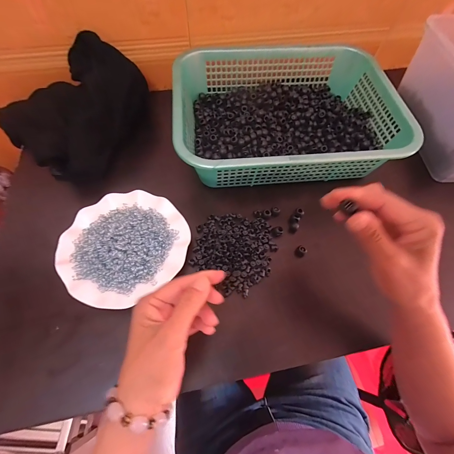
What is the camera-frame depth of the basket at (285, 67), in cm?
45.1
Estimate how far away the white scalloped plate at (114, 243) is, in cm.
37.2
